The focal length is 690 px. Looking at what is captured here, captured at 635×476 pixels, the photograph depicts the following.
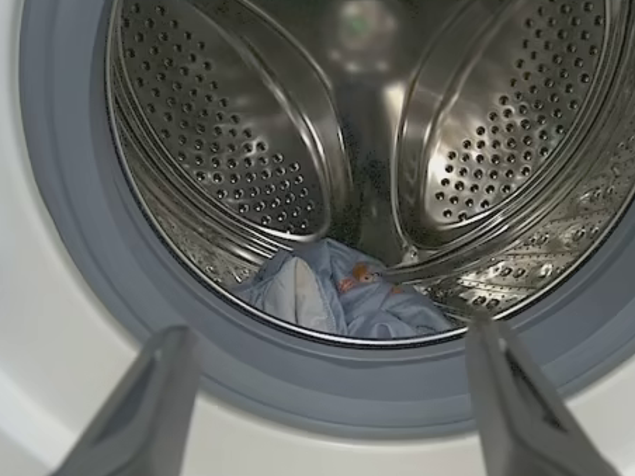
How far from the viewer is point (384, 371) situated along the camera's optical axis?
0.38 m

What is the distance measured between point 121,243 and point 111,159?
3.9 centimetres

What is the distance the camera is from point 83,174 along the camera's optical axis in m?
0.29

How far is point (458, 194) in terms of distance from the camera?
0.65 meters

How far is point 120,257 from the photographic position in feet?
1.03

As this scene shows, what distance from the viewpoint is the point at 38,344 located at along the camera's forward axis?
0.33 meters

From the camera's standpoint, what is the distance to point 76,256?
310mm

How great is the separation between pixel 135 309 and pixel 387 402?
13.3 centimetres

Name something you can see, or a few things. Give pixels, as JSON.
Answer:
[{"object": "drum", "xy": [368, 153]}]

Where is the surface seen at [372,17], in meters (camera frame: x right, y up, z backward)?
(0.047, 0.184, -0.569)

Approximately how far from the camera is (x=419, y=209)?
0.66m

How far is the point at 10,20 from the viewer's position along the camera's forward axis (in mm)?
265

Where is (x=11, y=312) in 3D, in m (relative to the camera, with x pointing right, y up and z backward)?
(-0.140, -0.035, -0.324)

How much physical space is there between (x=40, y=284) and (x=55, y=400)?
66mm
